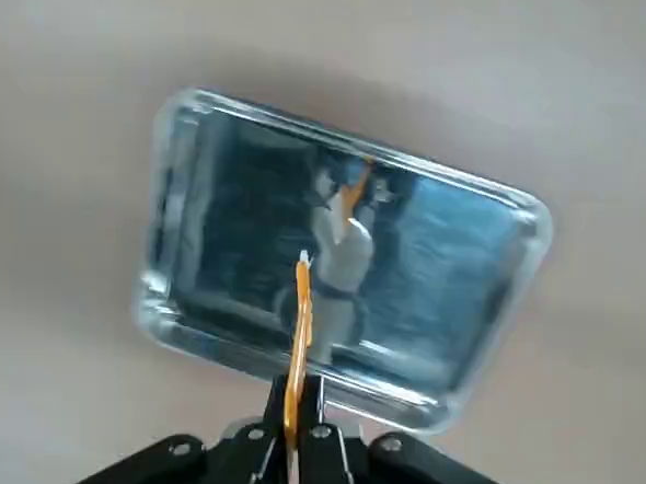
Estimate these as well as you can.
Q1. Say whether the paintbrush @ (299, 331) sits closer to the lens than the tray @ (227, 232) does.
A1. Yes

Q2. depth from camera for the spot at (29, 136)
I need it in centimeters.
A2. 34.0

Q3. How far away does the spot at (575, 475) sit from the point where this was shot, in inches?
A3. 13.6

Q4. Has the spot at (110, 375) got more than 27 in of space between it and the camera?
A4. No

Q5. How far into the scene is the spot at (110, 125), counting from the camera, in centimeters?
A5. 32.5

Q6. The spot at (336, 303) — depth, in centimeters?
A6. 33.7

